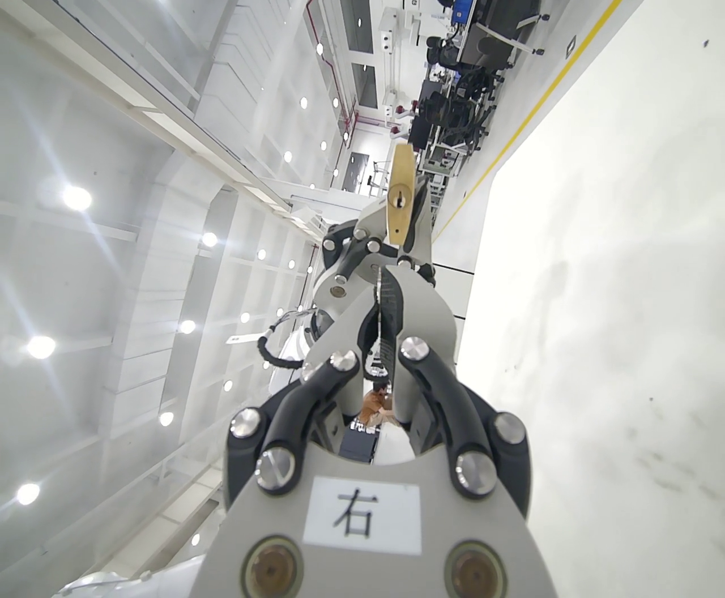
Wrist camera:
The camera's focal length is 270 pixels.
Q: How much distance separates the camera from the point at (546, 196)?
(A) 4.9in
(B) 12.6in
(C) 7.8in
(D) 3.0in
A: (B) 12.6in
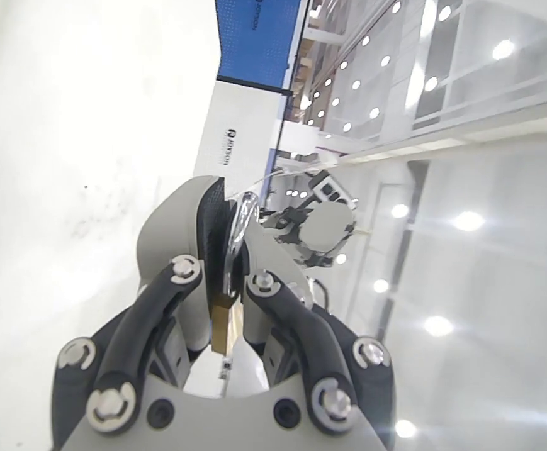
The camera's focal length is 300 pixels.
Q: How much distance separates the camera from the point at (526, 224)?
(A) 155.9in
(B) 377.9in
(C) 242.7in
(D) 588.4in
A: (A) 155.9in
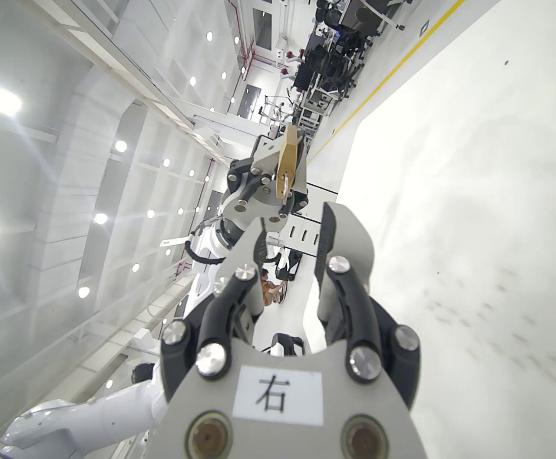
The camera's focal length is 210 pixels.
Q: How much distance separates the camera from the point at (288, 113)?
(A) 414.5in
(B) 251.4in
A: (B) 251.4in
